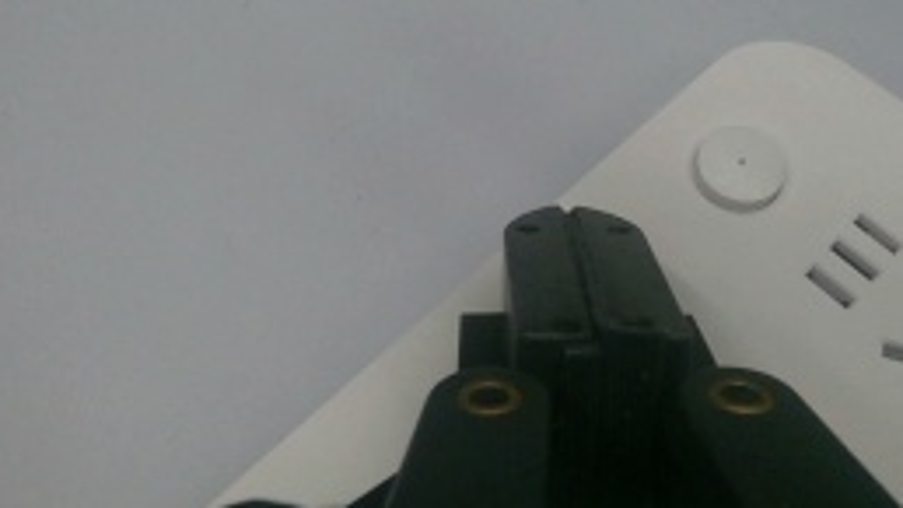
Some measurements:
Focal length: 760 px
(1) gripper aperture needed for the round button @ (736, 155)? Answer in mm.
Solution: 15 millimetres
